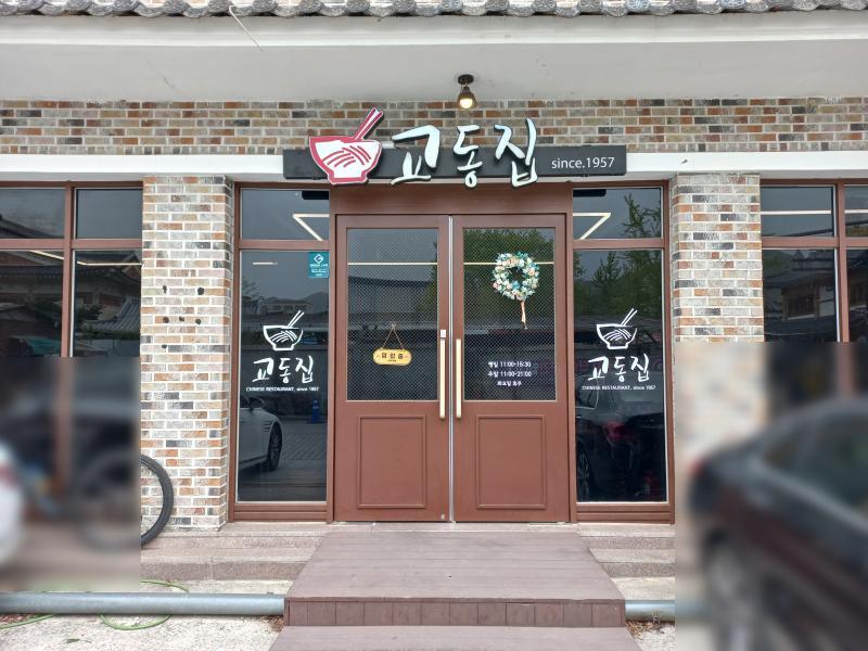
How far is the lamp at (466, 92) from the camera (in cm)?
421.4
